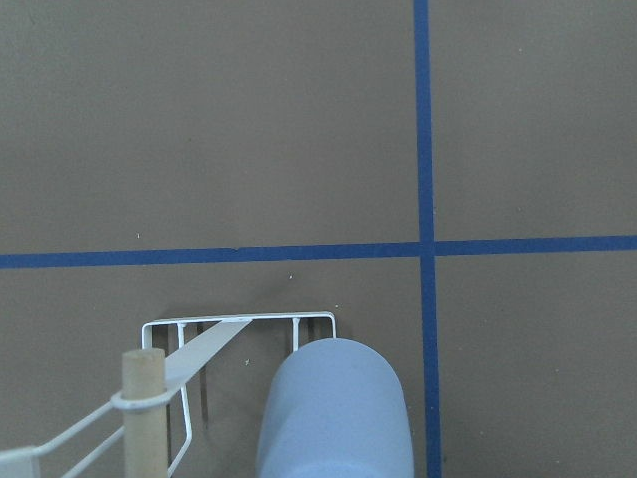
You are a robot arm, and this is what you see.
[INFO] depth at point (457, 451): 32cm
[INFO] point (305, 177) to point (462, 102) straight line: 12cm
[INFO] 3D distance between point (116, 364) and point (457, 451): 25cm
[INFO] depth at point (462, 102): 32cm
[INFO] point (116, 364) camera range: 33cm
[INFO] point (527, 252) depth (from camera): 32cm
[INFO] camera range to point (305, 177): 33cm
